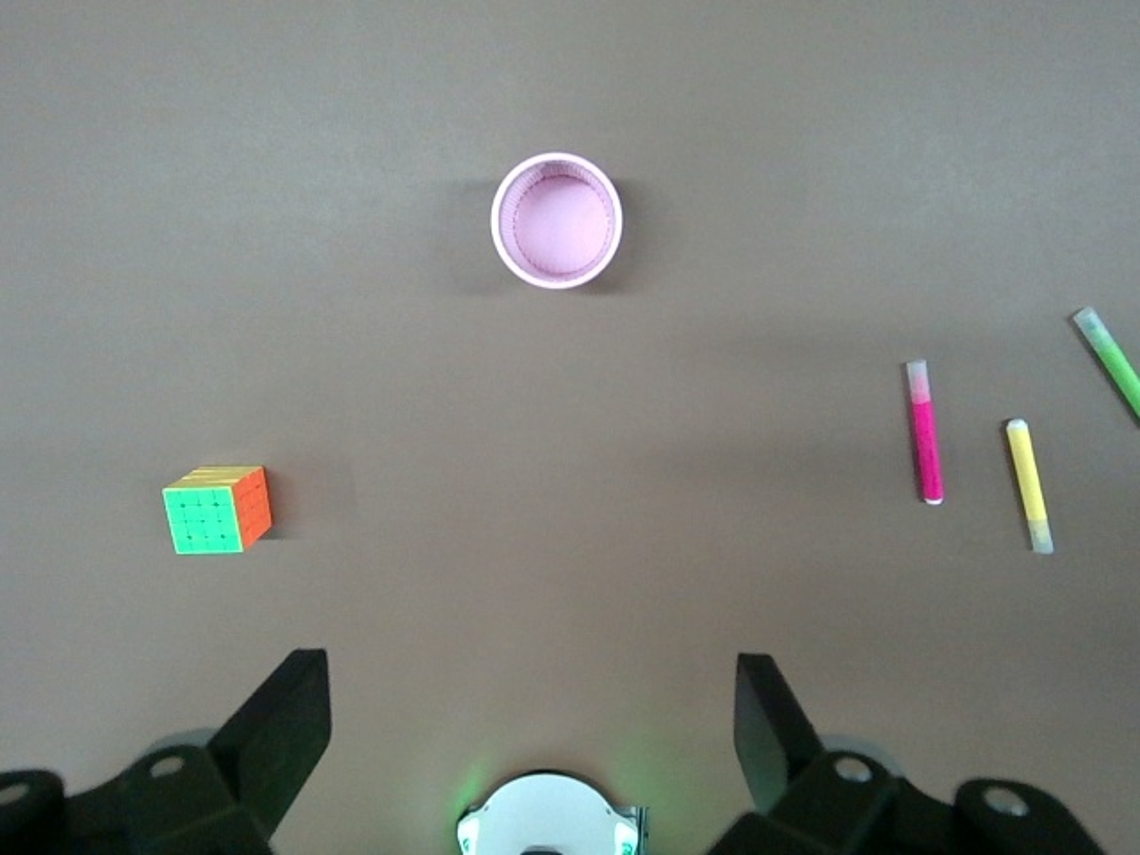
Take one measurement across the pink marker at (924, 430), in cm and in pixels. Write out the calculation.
Actual size ≈ 13.0 cm
Endpoints: (917, 360), (933, 504)
Size in pixels = √((933 - 917)² + (504 - 360)²) = 145 px
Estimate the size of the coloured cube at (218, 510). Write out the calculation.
Actual size ≈ 7.5 cm
Endpoints: (218, 467), (218, 553)
Size in pixels = 553 - 467 = 86 px
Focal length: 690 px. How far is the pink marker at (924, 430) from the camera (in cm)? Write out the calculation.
Depth = focal length × actual size / size in pixels = 690 × 13.0 / 145 = 61.9 cm
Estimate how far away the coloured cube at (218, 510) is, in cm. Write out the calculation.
Depth = focal length × actual size / size in pixels = 690 × 7.5 / 86 = 60.2 cm
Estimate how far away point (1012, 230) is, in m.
0.557
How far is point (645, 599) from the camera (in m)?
0.651
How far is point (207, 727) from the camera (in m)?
0.700
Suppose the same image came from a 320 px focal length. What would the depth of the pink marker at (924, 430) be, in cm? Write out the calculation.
Depth = focal length × actual size / size in pixels = 320 × 13.0 / 145 = 28.7 cm
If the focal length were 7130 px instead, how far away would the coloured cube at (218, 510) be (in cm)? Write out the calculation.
Depth = focal length × actual size / size in pixels = 7130 × 7.5 / 86 = 621.8 cm
